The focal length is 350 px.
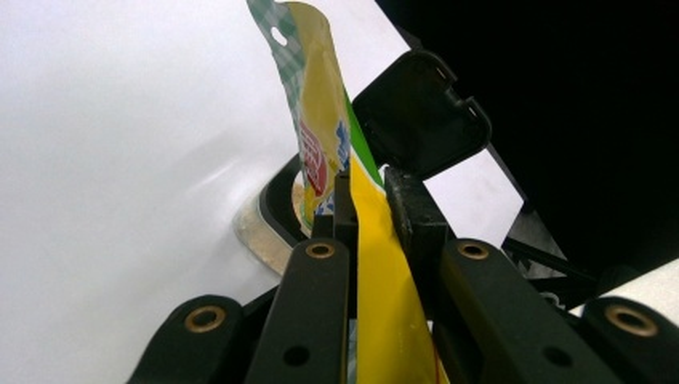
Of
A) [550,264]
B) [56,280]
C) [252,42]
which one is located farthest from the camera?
[550,264]

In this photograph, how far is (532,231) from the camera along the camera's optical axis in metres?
1.435

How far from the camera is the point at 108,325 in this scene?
212 mm

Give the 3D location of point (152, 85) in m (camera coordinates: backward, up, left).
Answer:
(-0.265, 0.082, 0.143)

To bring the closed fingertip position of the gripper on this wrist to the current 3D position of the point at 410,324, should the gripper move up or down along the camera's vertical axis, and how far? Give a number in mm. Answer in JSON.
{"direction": "down", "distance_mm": 26}

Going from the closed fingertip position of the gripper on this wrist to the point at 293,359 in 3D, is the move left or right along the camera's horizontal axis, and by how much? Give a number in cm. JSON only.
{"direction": "left", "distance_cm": 1.7}

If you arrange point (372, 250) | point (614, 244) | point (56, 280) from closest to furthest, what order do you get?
1. point (372, 250)
2. point (56, 280)
3. point (614, 244)

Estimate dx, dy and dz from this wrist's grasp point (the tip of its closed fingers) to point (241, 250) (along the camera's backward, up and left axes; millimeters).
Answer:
(-155, -43, 85)

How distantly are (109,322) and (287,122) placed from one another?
20.2 cm

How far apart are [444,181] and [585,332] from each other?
1.154 ft

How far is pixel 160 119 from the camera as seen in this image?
0.859ft

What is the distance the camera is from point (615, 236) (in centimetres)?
117.6

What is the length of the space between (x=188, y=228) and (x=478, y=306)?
0.233 metres

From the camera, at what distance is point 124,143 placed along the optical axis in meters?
0.244

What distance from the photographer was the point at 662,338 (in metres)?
0.056

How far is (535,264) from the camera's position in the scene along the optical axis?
1.484 m

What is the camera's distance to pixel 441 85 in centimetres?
19.6

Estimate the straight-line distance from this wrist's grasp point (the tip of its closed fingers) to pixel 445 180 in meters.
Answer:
0.316

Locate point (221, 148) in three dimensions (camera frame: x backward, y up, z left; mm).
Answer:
(-280, 36, 95)

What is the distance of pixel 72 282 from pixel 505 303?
0.245 metres

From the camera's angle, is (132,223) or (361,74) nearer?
(132,223)

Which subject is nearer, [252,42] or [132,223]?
[132,223]

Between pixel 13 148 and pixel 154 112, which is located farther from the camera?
pixel 154 112

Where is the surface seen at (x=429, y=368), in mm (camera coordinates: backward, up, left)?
(-69, -35, -18)

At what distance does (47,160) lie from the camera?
0.719ft

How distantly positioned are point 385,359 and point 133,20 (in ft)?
1.031

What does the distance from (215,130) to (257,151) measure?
0.037 meters
